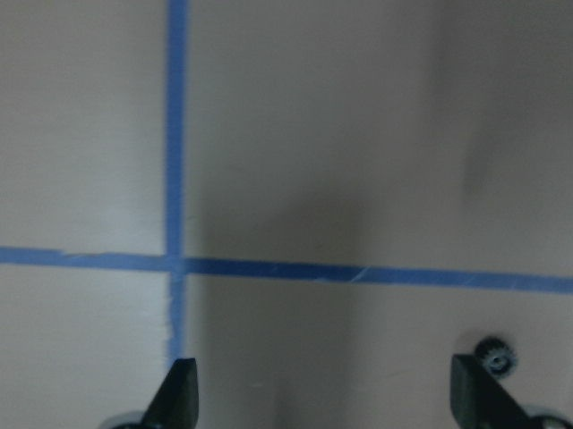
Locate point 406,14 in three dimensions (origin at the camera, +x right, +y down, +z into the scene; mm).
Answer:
(59, -102, 209)

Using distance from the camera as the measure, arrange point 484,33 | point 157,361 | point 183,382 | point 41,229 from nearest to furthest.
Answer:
point 183,382
point 484,33
point 41,229
point 157,361

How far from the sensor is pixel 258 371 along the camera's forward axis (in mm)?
262

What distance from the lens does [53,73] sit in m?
0.22

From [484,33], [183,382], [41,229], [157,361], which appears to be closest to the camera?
[183,382]

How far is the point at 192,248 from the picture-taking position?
0.24 metres

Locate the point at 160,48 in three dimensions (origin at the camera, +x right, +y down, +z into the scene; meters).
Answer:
(-0.066, -0.086, 0.214)

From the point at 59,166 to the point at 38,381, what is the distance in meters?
0.14

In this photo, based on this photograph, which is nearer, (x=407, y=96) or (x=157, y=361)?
(x=407, y=96)

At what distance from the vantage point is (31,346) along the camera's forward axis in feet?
0.85

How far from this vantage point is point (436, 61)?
214mm

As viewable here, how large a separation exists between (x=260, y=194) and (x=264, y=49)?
0.250ft

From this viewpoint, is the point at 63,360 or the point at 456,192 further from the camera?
the point at 63,360

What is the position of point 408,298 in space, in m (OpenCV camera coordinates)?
(0.072, 0.050, 0.249)

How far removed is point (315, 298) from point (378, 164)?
0.09 m

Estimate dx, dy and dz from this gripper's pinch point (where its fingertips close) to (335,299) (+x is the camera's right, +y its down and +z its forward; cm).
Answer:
(1.5, -0.7, 8.9)

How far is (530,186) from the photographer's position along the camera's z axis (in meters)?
0.23

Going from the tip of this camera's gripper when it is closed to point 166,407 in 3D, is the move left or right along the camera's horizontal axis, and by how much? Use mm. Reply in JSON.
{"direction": "left", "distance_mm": 46}

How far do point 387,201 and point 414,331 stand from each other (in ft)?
0.28

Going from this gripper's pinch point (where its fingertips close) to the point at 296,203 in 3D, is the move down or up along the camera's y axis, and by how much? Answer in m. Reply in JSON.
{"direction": "up", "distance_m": 0.065}

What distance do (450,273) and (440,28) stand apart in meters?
0.14

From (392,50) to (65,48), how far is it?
0.553 ft

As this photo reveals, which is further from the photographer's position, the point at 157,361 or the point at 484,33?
the point at 157,361

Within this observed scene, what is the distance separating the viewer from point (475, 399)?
0.12 metres

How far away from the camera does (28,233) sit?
24.1 centimetres

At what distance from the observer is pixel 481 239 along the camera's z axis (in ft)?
0.78

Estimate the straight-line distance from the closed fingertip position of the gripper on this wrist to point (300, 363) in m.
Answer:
0.11
